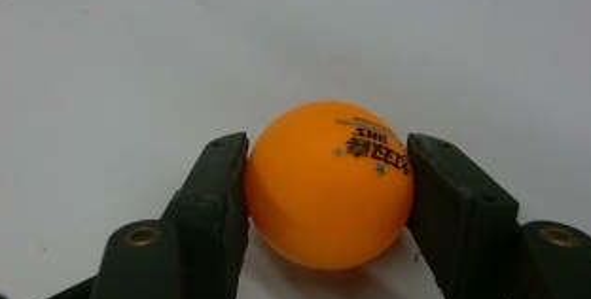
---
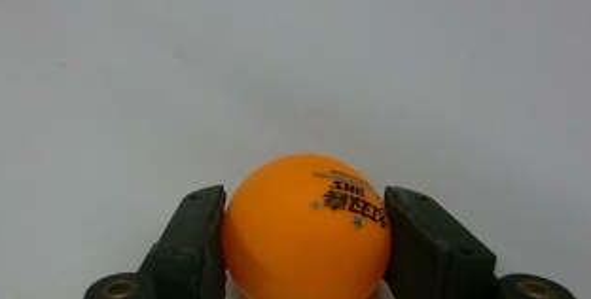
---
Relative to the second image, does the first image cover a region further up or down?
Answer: Down.
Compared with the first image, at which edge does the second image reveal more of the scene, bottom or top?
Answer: Top.
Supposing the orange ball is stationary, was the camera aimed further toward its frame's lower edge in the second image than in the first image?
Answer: No.
